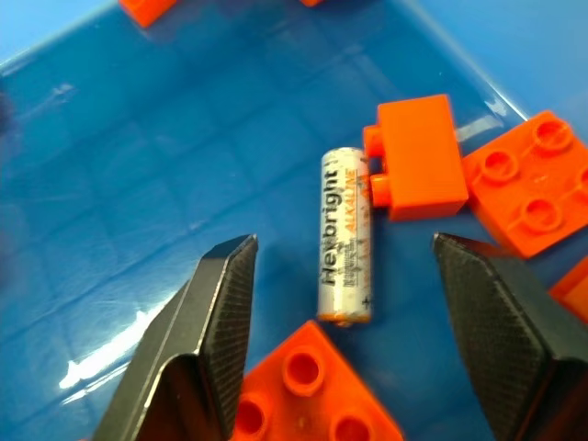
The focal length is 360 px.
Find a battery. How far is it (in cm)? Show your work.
Position in the image: (345, 215)
Edge pixels: (344, 147), (344, 324)
Size in pixels = 324 - 147 = 177 px
True size ≈ 5.2 cm
Distance from the camera = focal length * true size / size in pixels = 360 * 5.2 / 177 = 10.6 cm
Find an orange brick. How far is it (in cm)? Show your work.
Position in the image: (527, 176)
Edge pixels: (503, 135), (564, 237)
Size in pixels = sqrt((564 - 503)^2 + (237 - 135)^2) = 119 px
True size ≈ 3.2 cm
Distance from the camera = focal length * true size / size in pixels = 360 * 3.2 / 119 = 9.7 cm
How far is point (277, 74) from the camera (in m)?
0.14
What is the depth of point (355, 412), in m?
0.09
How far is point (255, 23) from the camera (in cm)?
15.1
